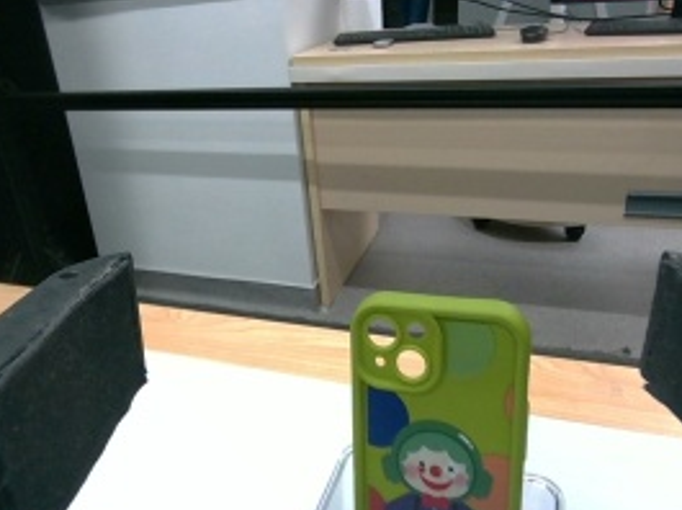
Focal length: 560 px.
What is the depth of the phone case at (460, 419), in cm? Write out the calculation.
True size ~ 7.5 cm
Edge pixels: (353, 419), (526, 419)
Size in the image = 526 - 353 = 173 px
Distance = focal length * true size / size in the image = 560 * 7.5 / 173 = 24.3 cm
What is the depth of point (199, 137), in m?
1.584
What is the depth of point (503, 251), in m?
1.971
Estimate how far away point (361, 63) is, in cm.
132.9
